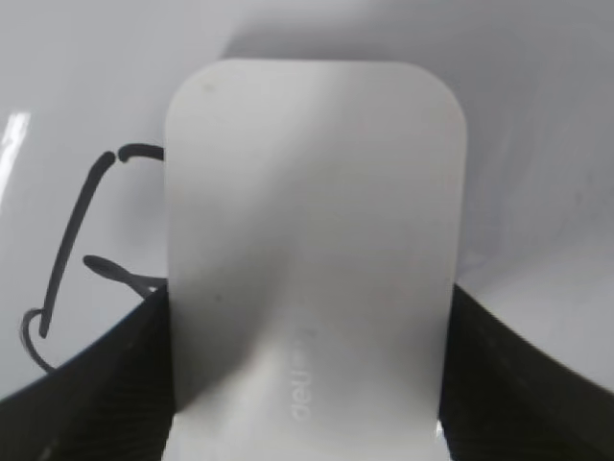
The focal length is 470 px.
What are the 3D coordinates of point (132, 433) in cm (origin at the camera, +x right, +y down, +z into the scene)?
(-3.0, 3.8, 8.1)

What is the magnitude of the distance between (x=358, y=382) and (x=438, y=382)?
0.74 inches

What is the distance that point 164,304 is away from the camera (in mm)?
102

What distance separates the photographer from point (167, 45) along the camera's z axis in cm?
12.8

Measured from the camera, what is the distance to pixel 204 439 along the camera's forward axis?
0.350 ft

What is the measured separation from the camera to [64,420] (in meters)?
0.064

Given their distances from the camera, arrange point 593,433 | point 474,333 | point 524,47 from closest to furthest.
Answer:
1. point 593,433
2. point 474,333
3. point 524,47

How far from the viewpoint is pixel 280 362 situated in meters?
0.101

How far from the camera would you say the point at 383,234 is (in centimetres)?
9.6

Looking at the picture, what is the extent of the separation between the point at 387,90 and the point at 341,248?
0.106 ft

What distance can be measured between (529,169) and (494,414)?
0.240 ft

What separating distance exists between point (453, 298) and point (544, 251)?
0.156 feet

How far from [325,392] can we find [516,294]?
7.1cm

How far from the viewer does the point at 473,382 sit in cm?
9.1

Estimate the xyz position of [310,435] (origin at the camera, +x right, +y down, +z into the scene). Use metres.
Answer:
(0.000, 0.049, 0.105)

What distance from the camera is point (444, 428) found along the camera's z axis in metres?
0.107

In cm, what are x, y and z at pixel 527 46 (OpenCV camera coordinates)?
(5.6, -4.3, 12.2)

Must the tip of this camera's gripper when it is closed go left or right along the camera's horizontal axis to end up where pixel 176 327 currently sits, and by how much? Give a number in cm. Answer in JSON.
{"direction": "left", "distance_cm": 2.8}

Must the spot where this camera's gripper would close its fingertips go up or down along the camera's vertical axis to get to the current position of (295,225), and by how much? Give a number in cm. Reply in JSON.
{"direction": "up", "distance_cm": 2.3}

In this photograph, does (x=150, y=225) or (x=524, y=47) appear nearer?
(x=524, y=47)

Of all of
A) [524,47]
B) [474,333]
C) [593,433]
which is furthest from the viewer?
[524,47]

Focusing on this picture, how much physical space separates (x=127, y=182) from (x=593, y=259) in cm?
13.7

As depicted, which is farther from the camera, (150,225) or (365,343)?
(150,225)

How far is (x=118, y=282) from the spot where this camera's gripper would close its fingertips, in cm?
6.5

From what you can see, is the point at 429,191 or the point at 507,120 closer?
the point at 429,191

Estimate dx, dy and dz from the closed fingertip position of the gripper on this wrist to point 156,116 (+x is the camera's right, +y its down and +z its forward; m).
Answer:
(-0.042, -0.052, 0.012)

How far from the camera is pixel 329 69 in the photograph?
89mm
